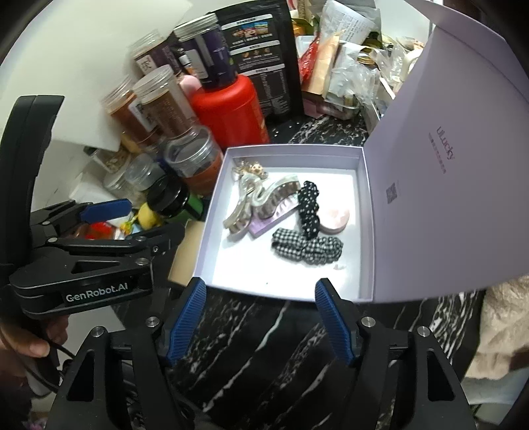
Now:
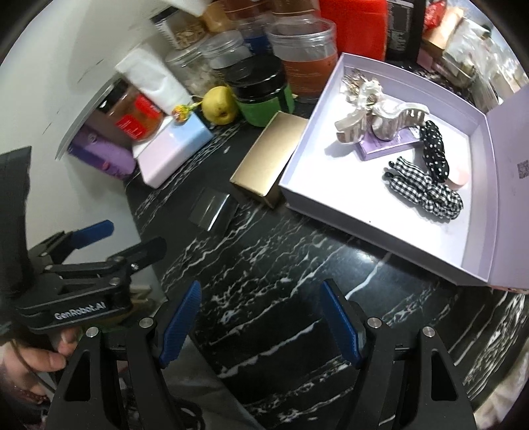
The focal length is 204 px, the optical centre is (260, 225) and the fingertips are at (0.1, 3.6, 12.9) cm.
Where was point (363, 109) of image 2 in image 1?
[241, 203]
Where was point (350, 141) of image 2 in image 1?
[239, 230]
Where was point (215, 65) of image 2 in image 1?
[139, 188]
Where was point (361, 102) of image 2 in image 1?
[242, 194]
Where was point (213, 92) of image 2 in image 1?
[143, 211]
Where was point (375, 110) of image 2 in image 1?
[251, 199]
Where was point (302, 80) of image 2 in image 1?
[200, 186]
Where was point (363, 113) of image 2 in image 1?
[242, 206]
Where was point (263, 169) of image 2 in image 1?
[186, 268]
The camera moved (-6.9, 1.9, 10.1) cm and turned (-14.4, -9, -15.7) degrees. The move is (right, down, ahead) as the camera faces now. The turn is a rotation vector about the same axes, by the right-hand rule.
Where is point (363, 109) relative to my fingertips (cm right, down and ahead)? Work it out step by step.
In image 1: (241, 203)
Lens distortion: too large to triangulate
Depth by eye ≈ 16.5 cm
Right of the camera ≈ 10.5 cm
Down from the camera ≈ -11.9 cm
Offset = (right, down, depth) - fingertips = (10.5, -11.9, 16.5) - (0.1, 3.6, 12.9) = (10.4, -15.5, 3.6) cm
Between the fingers? no
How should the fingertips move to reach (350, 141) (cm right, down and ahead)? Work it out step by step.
In image 1: (239, 230)
Lens distortion: too large to triangulate
Depth by eye ≈ 18.0 cm
Right of the camera ≈ 9.2 cm
Down from the camera ≈ -8.6 cm
Offset = (right, down, depth) - fingertips = (9.2, -8.6, 18.0) - (0.1, 3.6, 12.9) = (9.1, -12.2, 5.1) cm
Between the fingers? no
